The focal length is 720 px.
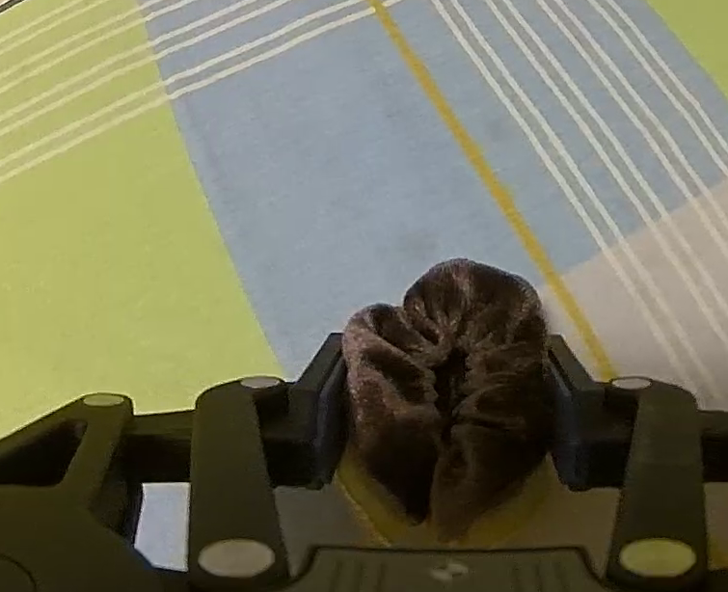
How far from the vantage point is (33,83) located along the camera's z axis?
214 mm

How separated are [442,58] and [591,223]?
66 mm

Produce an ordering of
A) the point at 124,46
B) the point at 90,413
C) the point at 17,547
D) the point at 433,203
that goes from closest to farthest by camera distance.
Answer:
the point at 17,547
the point at 90,413
the point at 433,203
the point at 124,46

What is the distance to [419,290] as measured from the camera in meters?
0.14

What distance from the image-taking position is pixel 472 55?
199 mm

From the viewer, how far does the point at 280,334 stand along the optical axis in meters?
0.18

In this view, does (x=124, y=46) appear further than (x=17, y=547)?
Yes

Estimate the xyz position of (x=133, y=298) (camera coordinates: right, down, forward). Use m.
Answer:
(-0.063, 0.002, 0.190)

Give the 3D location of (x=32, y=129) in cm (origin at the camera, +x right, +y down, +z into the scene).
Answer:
(-10.8, -4.9, 20.9)

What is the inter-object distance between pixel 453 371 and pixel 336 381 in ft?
0.08

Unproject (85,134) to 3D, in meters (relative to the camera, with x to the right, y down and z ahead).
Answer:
(-0.087, -0.047, 0.207)

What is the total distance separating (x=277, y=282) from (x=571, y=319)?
7.5 cm

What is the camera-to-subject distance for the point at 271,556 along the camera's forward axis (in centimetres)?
6.8

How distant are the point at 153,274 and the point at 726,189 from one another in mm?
159

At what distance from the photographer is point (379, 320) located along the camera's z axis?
142 millimetres

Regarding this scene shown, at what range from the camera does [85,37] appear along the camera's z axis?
8.55 inches

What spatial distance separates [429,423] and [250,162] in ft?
0.33

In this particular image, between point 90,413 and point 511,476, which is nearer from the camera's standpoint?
point 90,413

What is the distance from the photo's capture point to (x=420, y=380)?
134mm

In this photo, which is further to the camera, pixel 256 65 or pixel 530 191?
pixel 256 65

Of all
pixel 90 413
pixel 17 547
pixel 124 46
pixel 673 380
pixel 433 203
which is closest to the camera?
pixel 17 547

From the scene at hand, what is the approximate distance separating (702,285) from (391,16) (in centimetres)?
12.1

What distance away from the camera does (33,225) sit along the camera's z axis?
0.20 m
